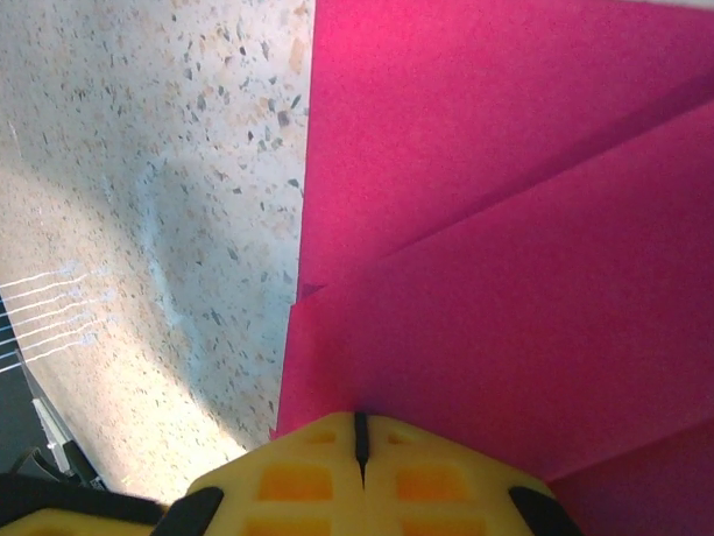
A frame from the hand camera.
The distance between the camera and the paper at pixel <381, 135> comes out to 3 inches.
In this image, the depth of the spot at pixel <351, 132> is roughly 3 inches.
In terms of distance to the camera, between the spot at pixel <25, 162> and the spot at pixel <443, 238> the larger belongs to the spot at pixel <25, 162>.
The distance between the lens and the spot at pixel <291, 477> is 3 inches.
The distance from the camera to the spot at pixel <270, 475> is 3 inches.
